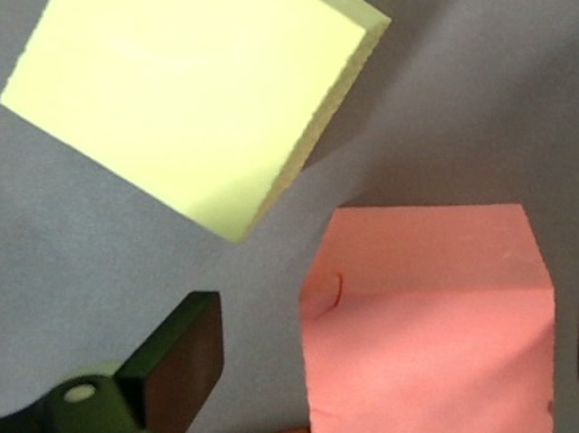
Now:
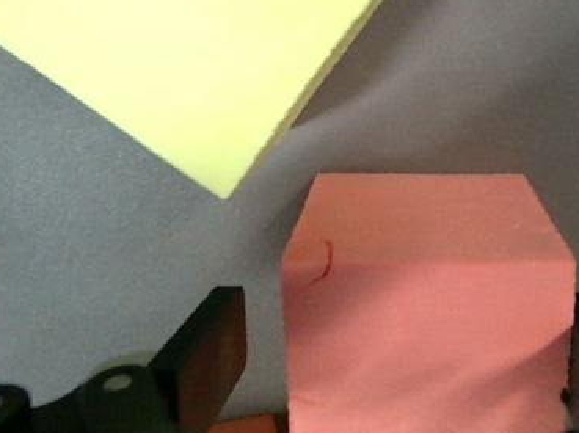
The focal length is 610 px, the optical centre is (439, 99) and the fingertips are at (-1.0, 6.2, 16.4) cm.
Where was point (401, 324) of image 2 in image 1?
[403, 345]
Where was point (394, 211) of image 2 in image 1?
[394, 241]
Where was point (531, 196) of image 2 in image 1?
[524, 226]
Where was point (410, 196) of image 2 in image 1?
[414, 229]
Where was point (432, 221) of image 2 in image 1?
[431, 253]
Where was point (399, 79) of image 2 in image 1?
[394, 120]
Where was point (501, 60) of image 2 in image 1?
[484, 96]
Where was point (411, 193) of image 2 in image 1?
[412, 223]
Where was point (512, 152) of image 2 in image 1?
[503, 178]
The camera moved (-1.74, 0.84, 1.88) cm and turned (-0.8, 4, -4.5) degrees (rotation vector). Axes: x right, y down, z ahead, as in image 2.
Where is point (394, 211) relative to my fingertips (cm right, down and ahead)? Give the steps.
Match in image 1: (394, 241)
Lens distortion: small
Without the rotation = (394, 241) rotated by (0.8, -4, 4.5) degrees = (340, 228)
Disparity in x = 340 - 394 = -54 px
Pixels from centre = 340 - 439 = -99 px
Depth = (focal length * move right - pixels from centre * move ahead) / disparity = (610 * (-1.74) - (-99) * 1.88) / (-54) = (-1061.4 - (-186.12)) / (-54) = -875.28 / (-54) = 16.2 cm
Right of the camera = (x - centre x) * depth / focal length = (394 - 439) * 16.2 / 610 = -1.2 cm
Down from the camera = (y - centre y) * depth / focal length = (211 - 99) * 16.2 / 610 = 3.0 cm
Offset = (right, down, depth) - fingertips = (-1.2, 3.0, 16.2) - (-1.0, 6.2, 16.4) = (-0.2, -3.2, -0.2) cm
Between the fingers? no
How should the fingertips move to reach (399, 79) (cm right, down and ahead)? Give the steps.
Match in image 1: (394, 120)
Lens distortion: small
Without the rotation = (394, 120) rotated by (0.8, -4, 4.5) degrees = (350, 106)
Disparity in x = 350 - 399 = -49 px
Pixels from centre = 350 - 439 = -89 px
Depth = (focal length * move right - pixels from centre * move ahead) / disparity = (610 * (-1.74) - (-89) * 1.88) / (-49) = (-1061.4 - (-167.32)) / (-49) = -894.08 / (-49) = 18.2 cm
Right of the camera = (x - centre x) * depth / focal length = (399 - 439) * 18.2 / 610 = -1.2 cm
Down from the camera = (y - centre y) * depth / focal length = (79 - 99) * 18.2 / 610 = -0.6 cm
Offset = (right, down, depth) - fingertips = (-1.2, -0.6, 18.2) - (-1.0, 6.2, 16.4) = (-0.2, -6.8, 1.8) cm
Between the fingers? no
